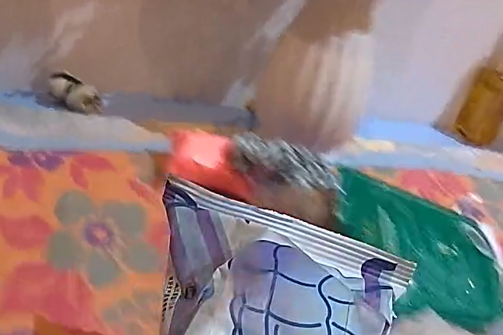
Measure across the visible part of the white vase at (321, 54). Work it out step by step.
True size ~ 7.7 cm
Endpoints: (280, 37), (372, 77)
Apparent size = sqrt((372 - 280)**2 + (77 - 37)**2) = 100 px
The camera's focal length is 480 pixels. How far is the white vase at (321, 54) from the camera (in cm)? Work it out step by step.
Depth = focal length * true size / apparent size = 480 * 7.7 / 100 = 37.0 cm
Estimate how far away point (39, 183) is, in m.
0.278
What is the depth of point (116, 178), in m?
0.305
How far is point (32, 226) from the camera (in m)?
0.252
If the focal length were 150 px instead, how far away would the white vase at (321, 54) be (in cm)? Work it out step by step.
Depth = focal length * true size / apparent size = 150 * 7.7 / 100 = 11.6 cm
